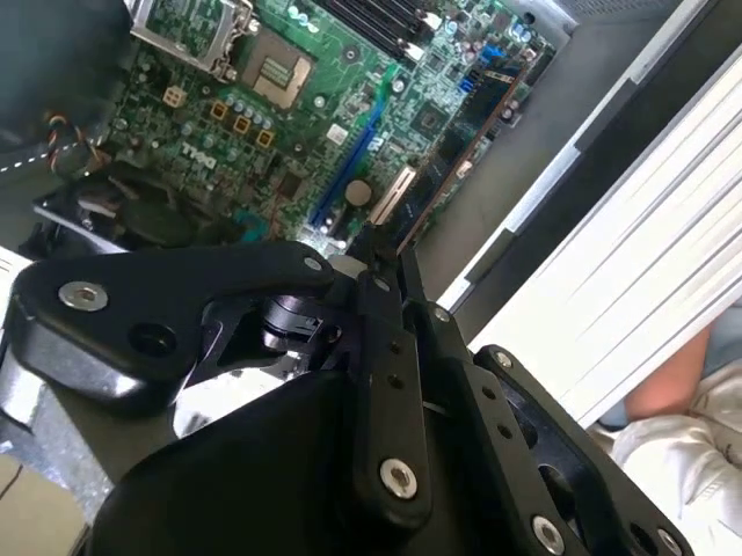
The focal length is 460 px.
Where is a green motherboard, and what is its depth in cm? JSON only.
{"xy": [256, 141], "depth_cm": 34.4}
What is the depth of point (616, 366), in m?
0.467
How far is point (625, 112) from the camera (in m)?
0.187
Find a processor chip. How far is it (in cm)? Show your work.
Position in the image: (276, 70)
Opposite edges: (249, 51), (302, 87)
Size in pixels = √((302 − 249)² + (87 − 51)²) = 64 px
Real size ≈ 4.2 cm
Distance = focal length × real size / size in pixels = 460 × 4.2 / 64 = 30.2 cm
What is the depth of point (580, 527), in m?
0.083
